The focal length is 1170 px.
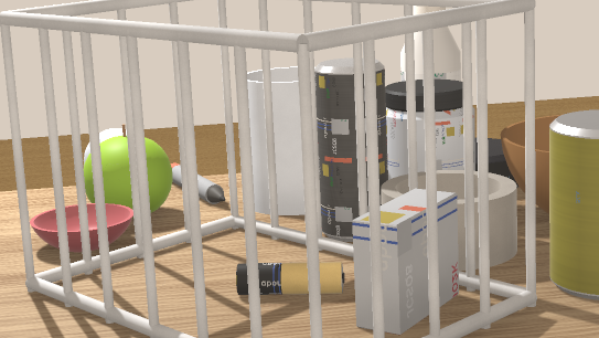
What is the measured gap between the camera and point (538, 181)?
0.869 m

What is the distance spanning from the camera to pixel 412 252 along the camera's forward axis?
0.704 meters

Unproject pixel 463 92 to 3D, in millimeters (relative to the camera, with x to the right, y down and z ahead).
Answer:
(104, -49, 740)

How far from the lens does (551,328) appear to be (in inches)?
27.61

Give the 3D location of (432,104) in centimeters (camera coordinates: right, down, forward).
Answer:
(7.3, -3.5, 64.0)

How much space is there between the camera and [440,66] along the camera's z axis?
105.7 centimetres

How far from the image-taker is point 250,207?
62.0 centimetres

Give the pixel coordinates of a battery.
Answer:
(291,278)

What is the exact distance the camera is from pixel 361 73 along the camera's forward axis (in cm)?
80.5

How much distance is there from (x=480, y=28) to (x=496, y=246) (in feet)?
0.679

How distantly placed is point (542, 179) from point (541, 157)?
0.018 m

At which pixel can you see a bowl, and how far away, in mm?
(75, 239), 873 mm

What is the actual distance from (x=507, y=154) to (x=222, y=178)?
0.312 meters

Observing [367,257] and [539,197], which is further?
[539,197]

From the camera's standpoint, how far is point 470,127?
0.745 metres

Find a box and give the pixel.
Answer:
[406,260]

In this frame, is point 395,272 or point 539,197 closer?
point 395,272

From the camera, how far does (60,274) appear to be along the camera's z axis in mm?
822

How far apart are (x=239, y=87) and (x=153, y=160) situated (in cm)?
36.3

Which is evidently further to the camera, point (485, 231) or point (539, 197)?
point (539, 197)
